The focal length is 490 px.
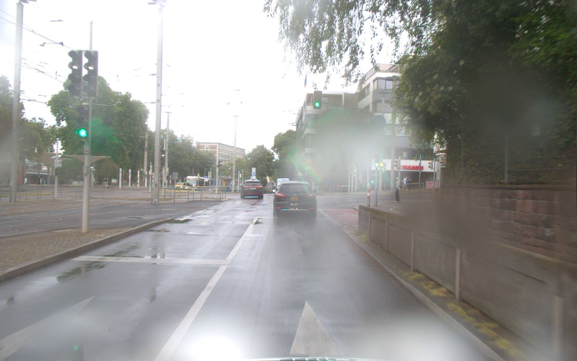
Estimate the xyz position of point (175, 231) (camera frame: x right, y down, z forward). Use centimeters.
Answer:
(-319, 139, 1321)

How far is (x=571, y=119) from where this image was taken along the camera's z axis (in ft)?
25.8

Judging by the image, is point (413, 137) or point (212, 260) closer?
point (212, 260)

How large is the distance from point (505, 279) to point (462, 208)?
7.88 m

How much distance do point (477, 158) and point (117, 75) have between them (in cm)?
2321

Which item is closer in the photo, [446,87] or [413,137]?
[446,87]

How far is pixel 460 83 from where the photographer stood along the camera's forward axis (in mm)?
10618

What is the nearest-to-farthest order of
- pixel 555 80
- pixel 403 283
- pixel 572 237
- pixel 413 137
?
1. pixel 403 283
2. pixel 572 237
3. pixel 555 80
4. pixel 413 137

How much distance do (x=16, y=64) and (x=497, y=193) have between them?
28068 mm

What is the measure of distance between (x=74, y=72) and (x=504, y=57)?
10.1 m

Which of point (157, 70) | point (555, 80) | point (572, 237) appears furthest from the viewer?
point (157, 70)

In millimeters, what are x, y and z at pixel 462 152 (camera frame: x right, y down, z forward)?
(4438, -633, 12744)

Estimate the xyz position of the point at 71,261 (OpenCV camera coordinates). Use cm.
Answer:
(-387, 140, 845)

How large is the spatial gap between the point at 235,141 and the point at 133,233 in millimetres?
62502

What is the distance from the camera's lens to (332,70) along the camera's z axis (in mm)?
15080

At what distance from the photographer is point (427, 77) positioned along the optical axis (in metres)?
11.7

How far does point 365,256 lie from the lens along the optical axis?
9720 mm

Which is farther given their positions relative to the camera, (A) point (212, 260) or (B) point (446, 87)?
(B) point (446, 87)

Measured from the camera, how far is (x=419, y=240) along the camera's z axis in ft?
26.1

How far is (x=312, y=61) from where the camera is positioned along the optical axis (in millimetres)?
11195

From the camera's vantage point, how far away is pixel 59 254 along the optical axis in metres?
8.51

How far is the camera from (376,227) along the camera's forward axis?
11.7 meters

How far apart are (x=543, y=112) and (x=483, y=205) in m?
2.99
